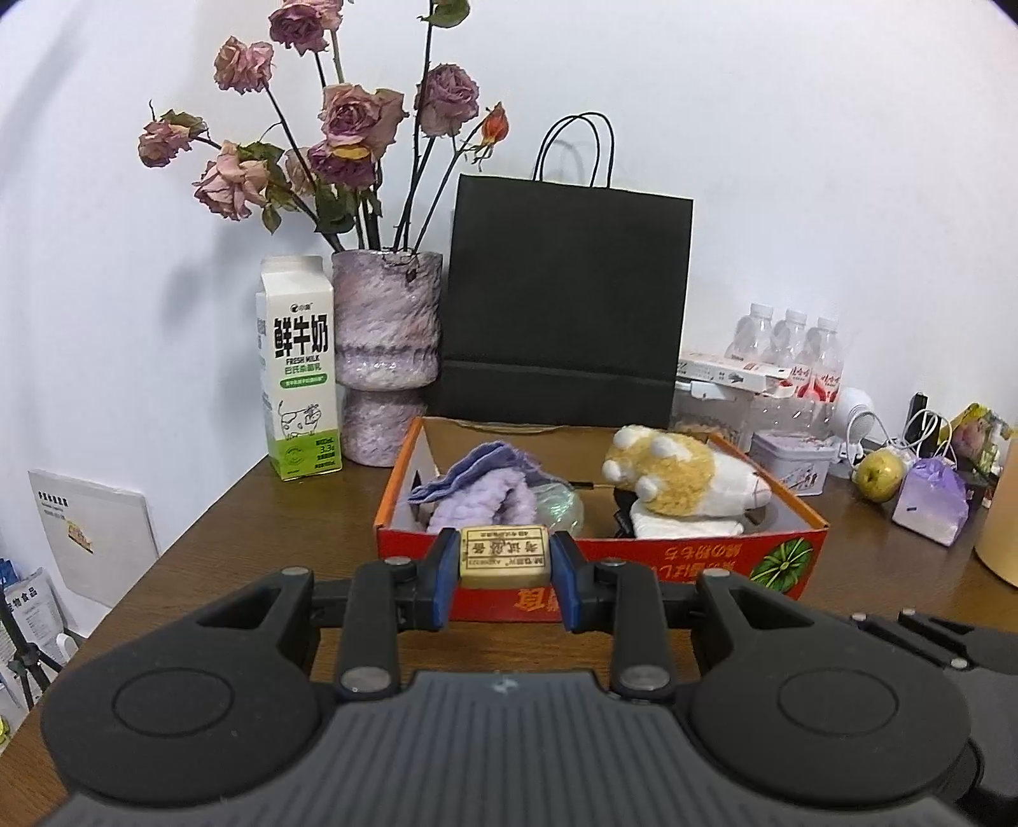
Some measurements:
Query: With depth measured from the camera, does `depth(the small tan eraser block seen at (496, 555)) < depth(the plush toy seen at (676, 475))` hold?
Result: Yes
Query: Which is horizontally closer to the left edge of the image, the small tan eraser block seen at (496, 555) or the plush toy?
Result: The small tan eraser block
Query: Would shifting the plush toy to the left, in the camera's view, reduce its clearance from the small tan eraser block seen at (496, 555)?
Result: Yes
